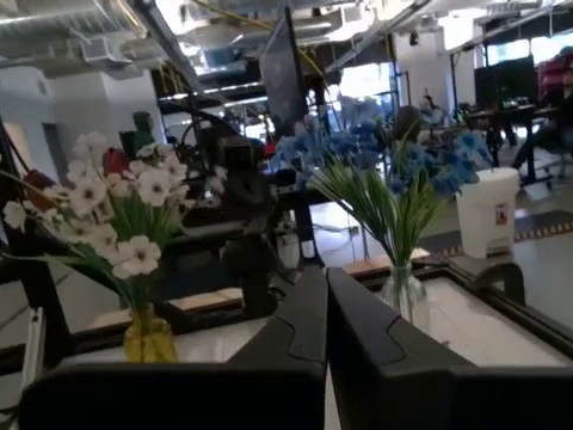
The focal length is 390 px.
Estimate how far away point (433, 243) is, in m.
3.364
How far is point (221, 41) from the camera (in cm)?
522.5
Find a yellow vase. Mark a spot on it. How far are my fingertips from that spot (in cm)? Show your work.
Where the fingertips would meet: at (325, 283), depth ≈ 10.9 cm
Yellow vase: at (148, 338), depth ≈ 50.9 cm
Forward = object depth − fingertip depth = 50.9 − 10.9 = 40.0 cm
Right of the fingertips ≈ -19.4 cm
Down from the fingertips ≈ 14.1 cm
Distance = √(forward² + right² + down²) = √(40.0² + (-19.4)² + 14.1²) = 46.6 cm
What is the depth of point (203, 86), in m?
5.317
